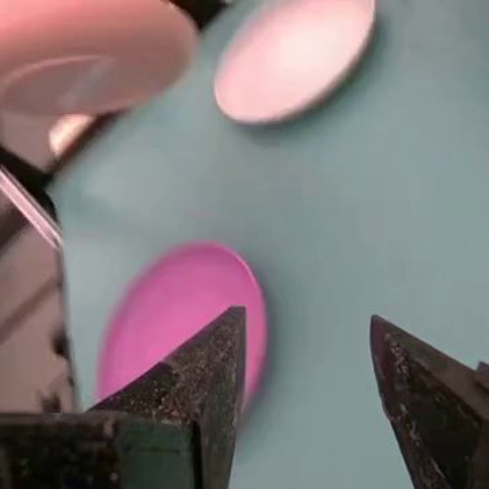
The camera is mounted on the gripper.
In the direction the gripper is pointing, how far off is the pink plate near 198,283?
The along-axis distance from the fingertips to the pink plate near 198,283 works out to 294 millimeters.
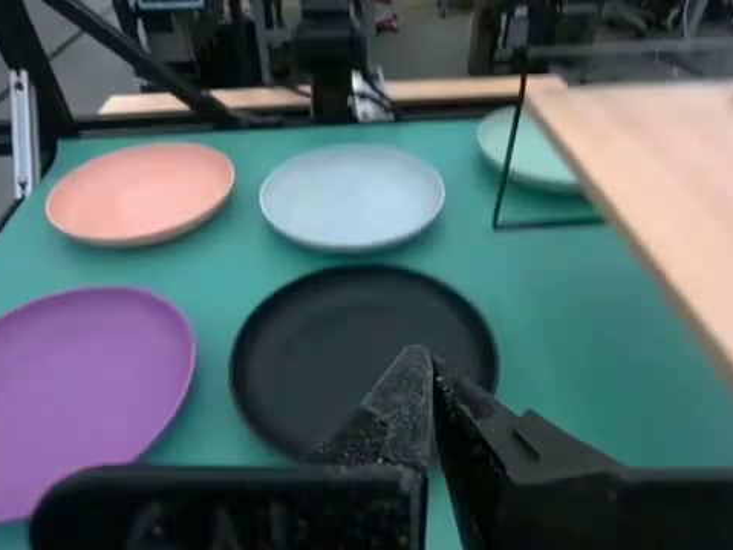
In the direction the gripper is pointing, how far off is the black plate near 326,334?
The along-axis distance from the fingertips to the black plate near 326,334 works out to 269 millimeters.
